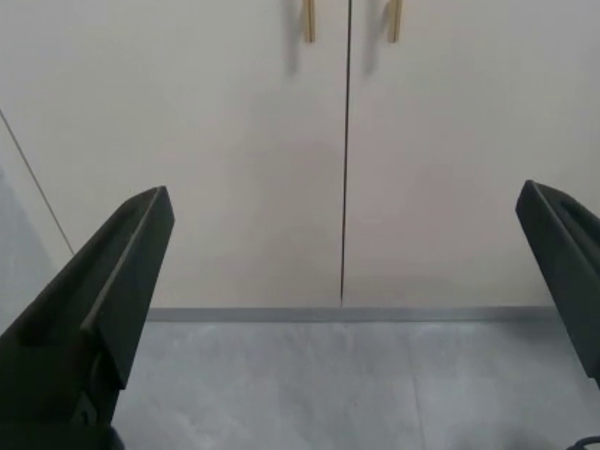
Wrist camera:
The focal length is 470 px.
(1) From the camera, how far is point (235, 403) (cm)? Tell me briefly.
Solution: Depth: 76.4 cm.
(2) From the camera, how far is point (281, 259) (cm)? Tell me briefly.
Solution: Depth: 68.6 cm.
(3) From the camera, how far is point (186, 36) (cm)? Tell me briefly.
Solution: Depth: 45.5 cm.
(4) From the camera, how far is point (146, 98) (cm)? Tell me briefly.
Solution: Depth: 50.4 cm.
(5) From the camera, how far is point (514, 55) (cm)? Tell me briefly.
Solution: Depth: 46.2 cm.
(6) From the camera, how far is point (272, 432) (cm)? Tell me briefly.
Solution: Depth: 73.1 cm.
